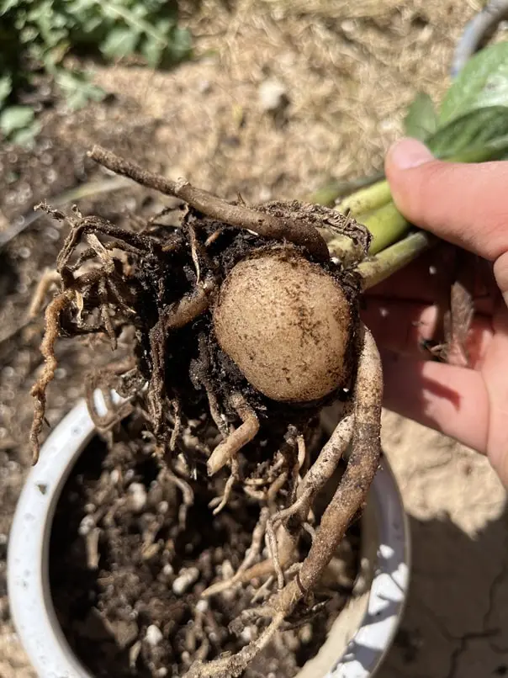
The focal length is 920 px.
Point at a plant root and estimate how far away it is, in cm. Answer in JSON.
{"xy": [218, 206], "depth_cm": 22.4}
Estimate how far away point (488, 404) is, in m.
0.29
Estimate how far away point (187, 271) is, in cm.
23.7
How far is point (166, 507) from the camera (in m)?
0.28
